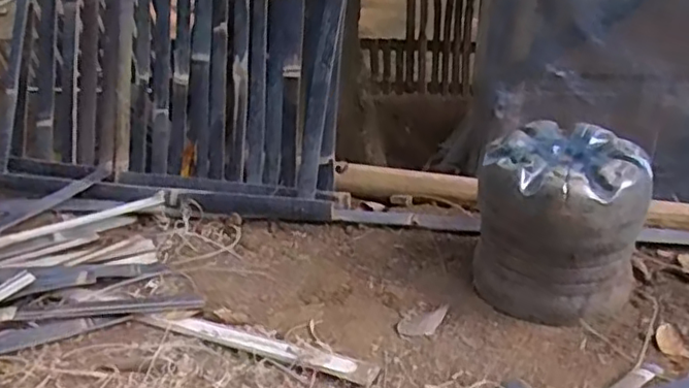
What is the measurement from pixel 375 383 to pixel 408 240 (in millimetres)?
360

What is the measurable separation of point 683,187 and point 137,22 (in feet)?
4.079

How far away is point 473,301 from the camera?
1.033 meters

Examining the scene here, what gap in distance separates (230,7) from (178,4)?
127 millimetres

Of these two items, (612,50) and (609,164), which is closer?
(609,164)

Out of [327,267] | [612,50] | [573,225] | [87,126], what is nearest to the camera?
[573,225]

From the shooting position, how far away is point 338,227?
4.101 feet

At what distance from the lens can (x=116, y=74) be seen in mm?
1490

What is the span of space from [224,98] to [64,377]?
0.661m

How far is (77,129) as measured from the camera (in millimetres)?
1515

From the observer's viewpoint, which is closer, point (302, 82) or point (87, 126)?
point (302, 82)

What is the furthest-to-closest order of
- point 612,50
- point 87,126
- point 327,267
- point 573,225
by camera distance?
point 87,126 > point 612,50 > point 327,267 > point 573,225

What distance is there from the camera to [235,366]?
950 mm

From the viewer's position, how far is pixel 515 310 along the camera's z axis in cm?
98.5

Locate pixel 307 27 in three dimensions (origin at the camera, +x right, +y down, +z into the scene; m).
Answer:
(-0.073, -0.334, 1.293)

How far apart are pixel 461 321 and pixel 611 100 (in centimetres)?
61.3

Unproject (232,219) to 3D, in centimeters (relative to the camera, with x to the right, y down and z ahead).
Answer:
(-22.4, 5.1, 129.3)

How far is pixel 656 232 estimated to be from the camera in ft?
3.807

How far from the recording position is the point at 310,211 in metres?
1.238

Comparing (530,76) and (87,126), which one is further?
(87,126)

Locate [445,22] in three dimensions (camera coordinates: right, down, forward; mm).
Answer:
(315, -539, 2025)

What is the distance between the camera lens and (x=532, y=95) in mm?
1327

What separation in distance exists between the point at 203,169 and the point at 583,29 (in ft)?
2.722
